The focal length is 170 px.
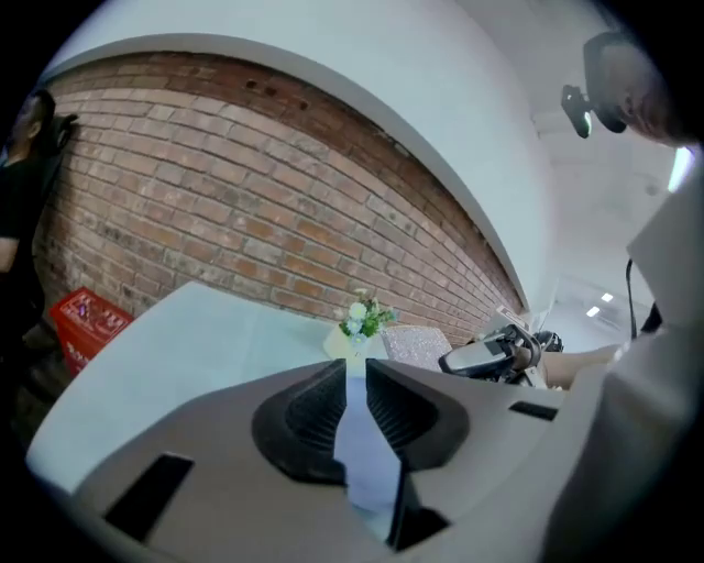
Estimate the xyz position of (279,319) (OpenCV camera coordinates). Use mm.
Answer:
(-209, 117, 457)

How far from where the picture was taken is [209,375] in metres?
0.192

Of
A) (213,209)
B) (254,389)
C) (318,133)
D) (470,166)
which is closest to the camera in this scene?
(254,389)

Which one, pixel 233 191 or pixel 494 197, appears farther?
pixel 494 197

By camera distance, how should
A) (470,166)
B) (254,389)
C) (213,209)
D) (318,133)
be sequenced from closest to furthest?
(254,389) → (213,209) → (318,133) → (470,166)

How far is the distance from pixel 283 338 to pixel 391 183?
0.599m

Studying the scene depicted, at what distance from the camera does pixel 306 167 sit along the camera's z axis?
42.7 cm

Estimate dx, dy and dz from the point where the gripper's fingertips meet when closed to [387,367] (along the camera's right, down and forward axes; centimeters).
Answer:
(1.4, 0.0, -1.8)

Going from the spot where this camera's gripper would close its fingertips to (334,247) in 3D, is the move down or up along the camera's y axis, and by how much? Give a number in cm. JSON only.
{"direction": "up", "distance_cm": 15.7}

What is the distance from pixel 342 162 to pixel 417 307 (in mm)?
682

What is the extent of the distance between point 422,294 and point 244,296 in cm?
73.0

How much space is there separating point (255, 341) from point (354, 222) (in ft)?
1.461

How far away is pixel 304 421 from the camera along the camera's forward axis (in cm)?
6.2

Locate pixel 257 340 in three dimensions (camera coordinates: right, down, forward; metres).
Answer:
(-0.210, 0.137, 0.333)

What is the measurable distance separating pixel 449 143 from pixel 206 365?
84.8cm

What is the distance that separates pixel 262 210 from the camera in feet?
1.381

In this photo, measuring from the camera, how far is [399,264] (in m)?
0.649

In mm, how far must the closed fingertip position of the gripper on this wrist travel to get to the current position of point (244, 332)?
343

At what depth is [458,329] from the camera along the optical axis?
100.0 centimetres

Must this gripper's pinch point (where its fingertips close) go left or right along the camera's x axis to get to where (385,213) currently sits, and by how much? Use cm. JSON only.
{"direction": "right", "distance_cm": 11.3}

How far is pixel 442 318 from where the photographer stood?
880 millimetres

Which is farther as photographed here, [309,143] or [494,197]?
[494,197]

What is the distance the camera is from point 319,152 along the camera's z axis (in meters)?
0.424

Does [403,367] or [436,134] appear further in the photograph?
[436,134]

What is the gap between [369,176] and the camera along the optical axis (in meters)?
0.500

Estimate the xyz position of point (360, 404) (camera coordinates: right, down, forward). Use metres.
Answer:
(0.017, 0.239, 0.274)

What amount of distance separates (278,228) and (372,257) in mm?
328
